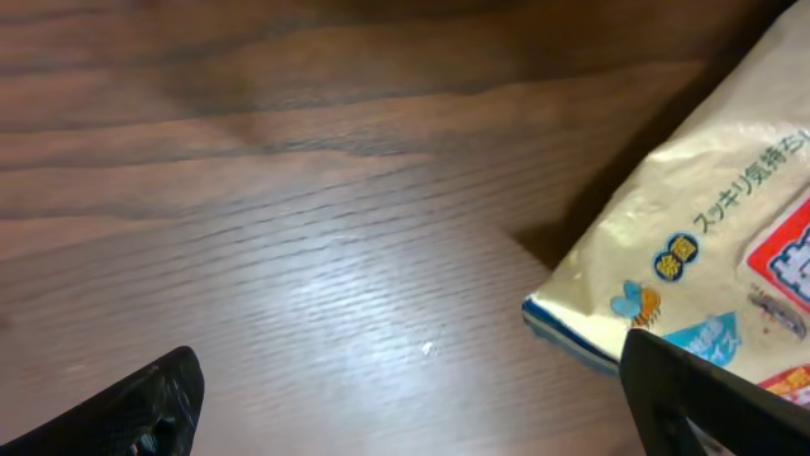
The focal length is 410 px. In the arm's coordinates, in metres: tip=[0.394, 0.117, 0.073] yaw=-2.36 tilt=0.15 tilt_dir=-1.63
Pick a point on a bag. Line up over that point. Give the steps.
Bag: at (709, 253)
Spot straight below the gripper: (380, 250)
Error right in the image ≈ 0.122 m
Error up in the image ≈ 0.005 m
Image right, in the arm's axes = (cos(yaw), sin(yaw)) = (cos(-2.36), sin(-2.36)) = (-0.710, -0.704)
Image up, in the arm's axes = (-sin(yaw), cos(yaw)) = (0.704, -0.710)
Move = error right × image right + error up × image up = 0.122 × (-0.710, -0.704) + 0.005 × (0.704, -0.710) = (-0.083, -0.089) m
Goal = tip + move = (0.394, 0.117) + (-0.083, -0.089) = (0.311, 0.028) m
Distance to move = √((-0.083)² + (-0.089)²) = 0.122 m
Lined up before the move (within 0.02 m)? 0.122 ≥ 0.02, so no
